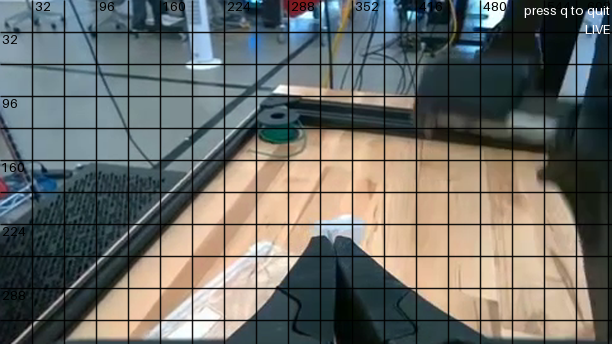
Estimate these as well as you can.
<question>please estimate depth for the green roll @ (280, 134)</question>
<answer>The camera's distance to the green roll @ (280, 134) comes out to 65.5 cm.</answer>
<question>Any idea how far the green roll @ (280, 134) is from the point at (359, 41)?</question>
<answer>The segment joining the green roll @ (280, 134) and the point at (359, 41) has a length of 307.8 cm.</answer>
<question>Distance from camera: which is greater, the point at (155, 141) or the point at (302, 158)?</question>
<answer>Of the pair the point at (155, 141) and the point at (302, 158), the one farther out is the point at (155, 141).</answer>
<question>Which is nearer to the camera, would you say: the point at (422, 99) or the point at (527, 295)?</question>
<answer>Between the point at (527, 295) and the point at (422, 99), the nearer to the camera turns out to be the point at (422, 99).</answer>
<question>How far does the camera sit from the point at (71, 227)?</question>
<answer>From where the picture was taken, the point at (71, 227) is about 71.5 cm away.</answer>
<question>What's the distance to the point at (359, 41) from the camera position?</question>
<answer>The camera's distance to the point at (359, 41) comes out to 351.0 cm.</answer>
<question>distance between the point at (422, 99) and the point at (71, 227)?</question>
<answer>Taking depth into account, the point at (422, 99) and the point at (71, 227) are 72.7 cm apart.</answer>
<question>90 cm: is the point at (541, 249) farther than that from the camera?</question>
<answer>no</answer>
